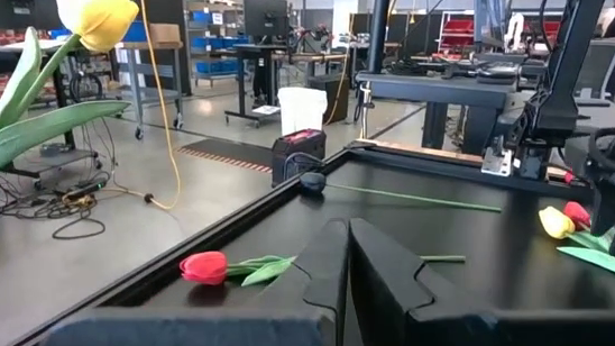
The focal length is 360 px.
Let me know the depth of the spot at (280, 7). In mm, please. I'd say 4193 millimetres.
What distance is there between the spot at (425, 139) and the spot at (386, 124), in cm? The distance is about 207.2 centimetres.
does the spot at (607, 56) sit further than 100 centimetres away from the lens yes
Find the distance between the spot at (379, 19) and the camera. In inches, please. 44.6 inches, roughly.
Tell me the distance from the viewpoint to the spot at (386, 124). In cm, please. Approximately 450.8 centimetres.
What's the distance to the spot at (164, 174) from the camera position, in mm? I'd say 2949 millimetres.
